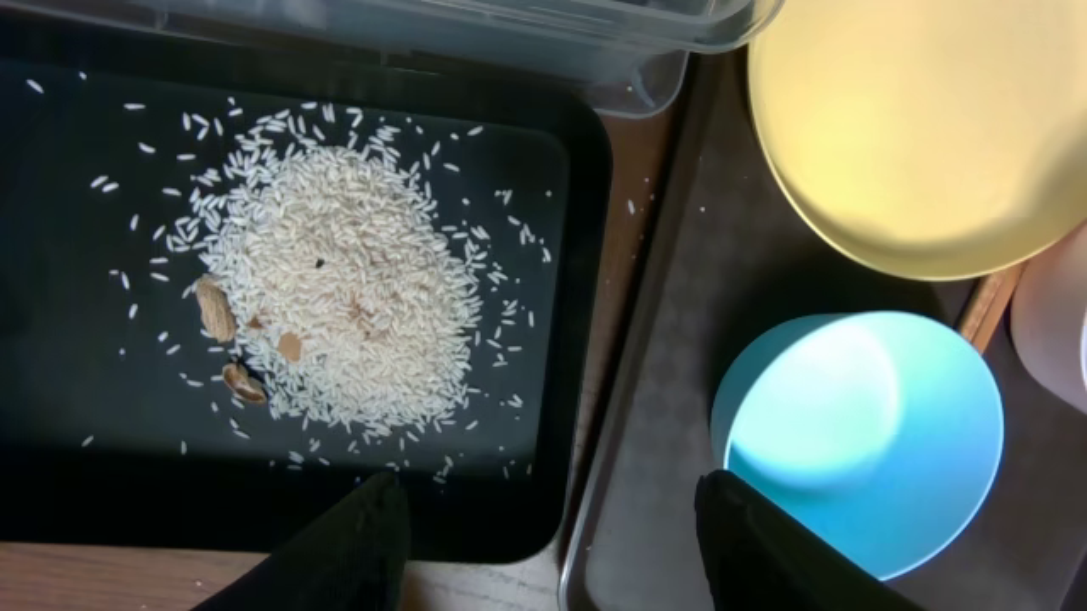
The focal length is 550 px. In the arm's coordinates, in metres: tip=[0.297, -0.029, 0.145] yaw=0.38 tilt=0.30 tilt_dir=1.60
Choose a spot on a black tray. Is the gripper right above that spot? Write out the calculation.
Black tray: pixel (114, 493)
Where the gripper would land: (509, 323)
Gap right in the image ≈ -0.175 m
Gap up in the image ≈ -0.076 m
Image right, in the arm's axes = (cos(yaw), sin(yaw)) = (cos(0.38), sin(0.38)) = (0.929, 0.371)
Image up, in the arm's axes = (-sin(yaw), cos(yaw)) = (-0.371, 0.929)
Move = gap right × image right + gap up × image up = -0.175 × (0.929, 0.371) + (-0.076) × (-0.371, 0.929) = (-0.134, -0.136) m
Goal = tip + move = (0.297, -0.029) + (-0.134, -0.136) = (0.163, -0.165) m
Distance to move = √((-0.134)² + (-0.136)²) = 0.191 m
Lined up (within 0.02 m)? 0.191 ≥ 0.02, so no
